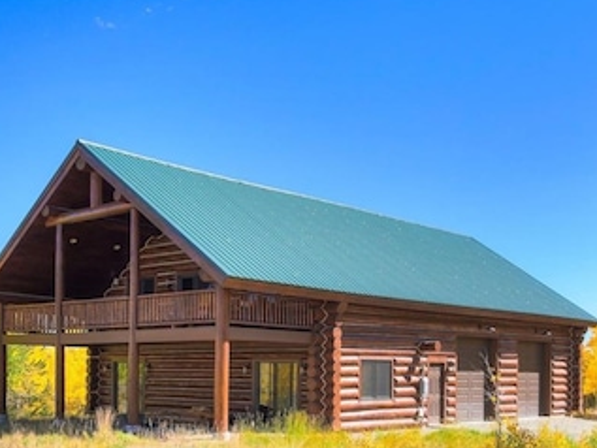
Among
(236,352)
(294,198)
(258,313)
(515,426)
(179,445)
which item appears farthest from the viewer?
(294,198)

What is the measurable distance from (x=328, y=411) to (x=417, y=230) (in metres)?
12.7

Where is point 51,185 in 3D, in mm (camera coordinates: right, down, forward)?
(-6931, -1051, 22458)

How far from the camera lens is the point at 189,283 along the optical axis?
23.3 meters

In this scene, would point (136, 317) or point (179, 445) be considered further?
point (136, 317)

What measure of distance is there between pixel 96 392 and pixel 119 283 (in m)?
4.18

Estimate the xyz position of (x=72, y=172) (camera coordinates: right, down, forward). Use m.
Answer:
(-6.32, -1.42, 22.37)

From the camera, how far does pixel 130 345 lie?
20585 millimetres

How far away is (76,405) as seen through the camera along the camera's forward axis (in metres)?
43.4

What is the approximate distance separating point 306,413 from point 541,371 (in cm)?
1205

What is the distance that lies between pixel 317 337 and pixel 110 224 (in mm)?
7367

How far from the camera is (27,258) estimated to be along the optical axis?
83.0ft

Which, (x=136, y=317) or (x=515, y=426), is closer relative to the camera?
(x=515, y=426)

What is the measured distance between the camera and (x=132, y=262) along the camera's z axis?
2026cm

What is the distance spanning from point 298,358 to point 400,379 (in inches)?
121

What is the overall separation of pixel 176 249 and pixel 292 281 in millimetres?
5933

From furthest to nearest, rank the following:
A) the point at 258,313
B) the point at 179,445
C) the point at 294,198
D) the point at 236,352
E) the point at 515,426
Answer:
the point at 294,198 → the point at 236,352 → the point at 258,313 → the point at 179,445 → the point at 515,426

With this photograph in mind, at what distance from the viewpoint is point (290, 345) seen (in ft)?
72.3

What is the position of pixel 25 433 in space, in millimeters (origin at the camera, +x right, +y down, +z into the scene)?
(-6261, 4833, 17885)

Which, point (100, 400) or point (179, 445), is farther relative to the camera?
point (100, 400)

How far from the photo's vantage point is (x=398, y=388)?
73.2 feet

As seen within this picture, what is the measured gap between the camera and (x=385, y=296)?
20896mm

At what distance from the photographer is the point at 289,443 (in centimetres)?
1537
